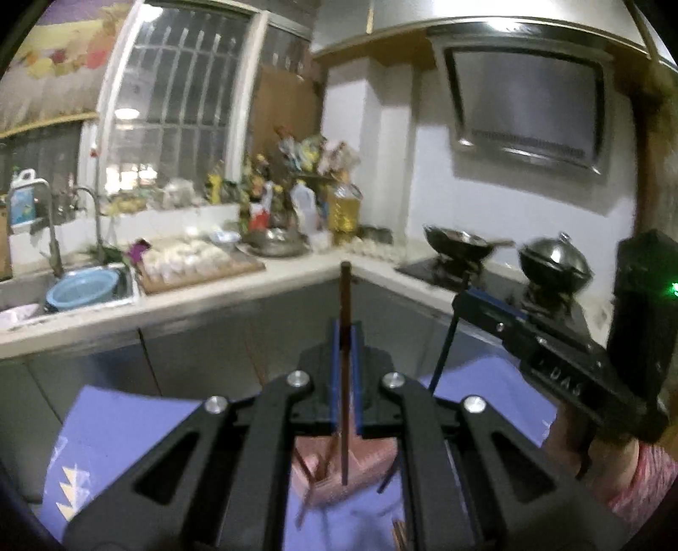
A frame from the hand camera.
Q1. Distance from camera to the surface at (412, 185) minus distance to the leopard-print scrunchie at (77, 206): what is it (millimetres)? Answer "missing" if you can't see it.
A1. missing

Q2. Tell me if the surface at (418, 342) is beyond 400 millimetres from the camera. (yes/no)
A2. yes

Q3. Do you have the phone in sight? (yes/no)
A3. no

Q4. So which is further, the surface at (241, 201) or the surface at (357, 445)?
A4. the surface at (241, 201)

